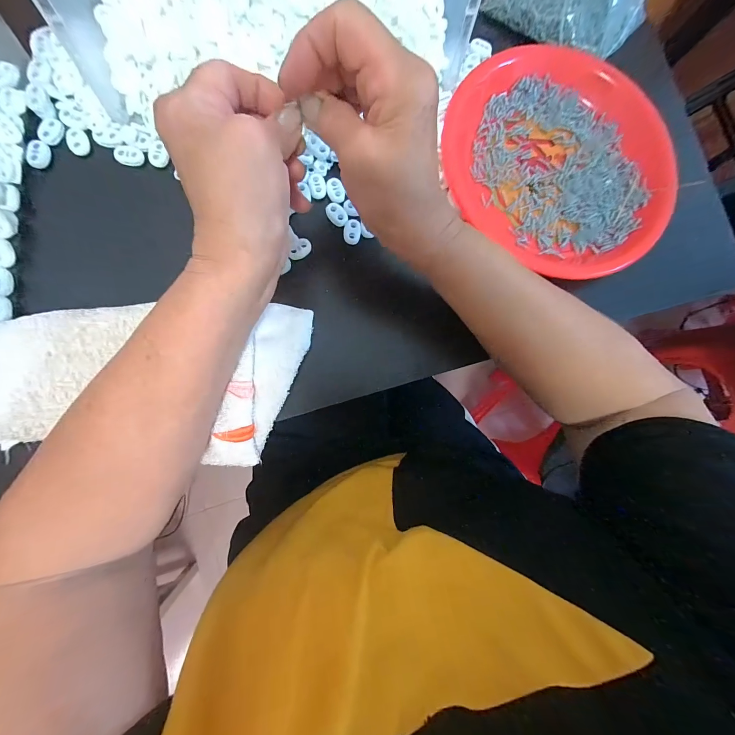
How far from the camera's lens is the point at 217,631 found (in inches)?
7.50

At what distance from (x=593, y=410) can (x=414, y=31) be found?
0.344 meters

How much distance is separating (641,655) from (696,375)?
1.299m

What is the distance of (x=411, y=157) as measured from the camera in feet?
0.541

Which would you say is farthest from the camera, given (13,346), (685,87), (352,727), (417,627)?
(685,87)

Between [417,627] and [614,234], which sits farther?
[614,234]

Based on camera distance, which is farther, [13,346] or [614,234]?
[614,234]

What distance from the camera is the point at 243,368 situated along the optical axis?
0.769 ft

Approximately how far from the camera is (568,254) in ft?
1.000

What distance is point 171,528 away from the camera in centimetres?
85.2

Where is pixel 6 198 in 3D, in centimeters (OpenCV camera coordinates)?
(-28.2, -13.2, 24.3)

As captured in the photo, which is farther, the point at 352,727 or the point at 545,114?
the point at 545,114

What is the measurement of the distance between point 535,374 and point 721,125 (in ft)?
2.385

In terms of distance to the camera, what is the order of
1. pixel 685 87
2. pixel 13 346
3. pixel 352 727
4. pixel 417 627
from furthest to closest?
pixel 685 87 > pixel 13 346 > pixel 417 627 > pixel 352 727

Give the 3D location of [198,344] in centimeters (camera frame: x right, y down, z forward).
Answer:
(-9.5, -1.3, 17.4)

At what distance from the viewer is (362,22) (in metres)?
0.147

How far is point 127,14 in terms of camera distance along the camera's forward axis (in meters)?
0.239

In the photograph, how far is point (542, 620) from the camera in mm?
160

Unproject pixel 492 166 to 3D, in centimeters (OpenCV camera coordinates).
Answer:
(12.2, -19.6, 30.5)

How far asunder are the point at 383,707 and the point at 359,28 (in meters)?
0.318

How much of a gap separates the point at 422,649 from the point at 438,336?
222 millimetres

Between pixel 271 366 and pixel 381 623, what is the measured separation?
0.599 ft

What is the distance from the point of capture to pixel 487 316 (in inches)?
9.17
